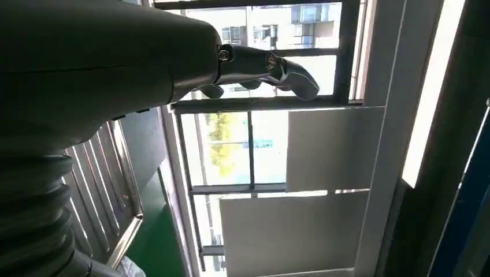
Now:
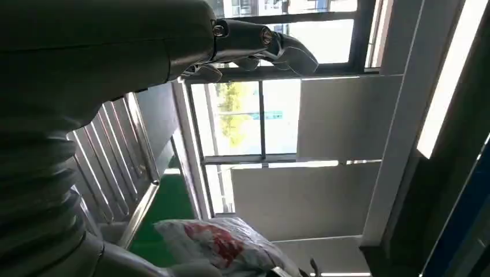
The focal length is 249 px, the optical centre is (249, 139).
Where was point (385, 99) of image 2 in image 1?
[370, 129]
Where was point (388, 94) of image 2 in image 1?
[372, 125]
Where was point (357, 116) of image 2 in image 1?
[344, 146]
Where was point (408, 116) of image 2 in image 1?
[393, 146]
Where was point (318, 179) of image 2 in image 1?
[307, 209]
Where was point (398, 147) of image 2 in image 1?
[385, 176]
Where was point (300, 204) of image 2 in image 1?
[291, 235]
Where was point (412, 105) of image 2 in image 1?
[396, 136]
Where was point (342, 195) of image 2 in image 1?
[333, 226]
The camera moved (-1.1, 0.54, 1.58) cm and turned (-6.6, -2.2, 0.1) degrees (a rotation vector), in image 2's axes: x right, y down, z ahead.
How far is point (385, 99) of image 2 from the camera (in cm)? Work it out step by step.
Match in image 1: (370, 129)
Lens distortion: small
With the camera's turn undone = (370, 129) rotated by (6.6, 2.2, -0.1) degrees = (384, 99)
Disparity in x = 384 - 385 = -1 px, too small to triangulate
Depth by eye: about 199.1 cm
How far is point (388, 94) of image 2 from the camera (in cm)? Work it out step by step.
Match in image 1: (372, 125)
Lens distortion: small
With the camera's turn undone = (372, 125) rotated by (6.6, 2.2, -0.1) degrees = (386, 95)
Disparity in x = 386 - 388 = -2 px, too small to triangulate
Depth by eye: about 198.0 cm
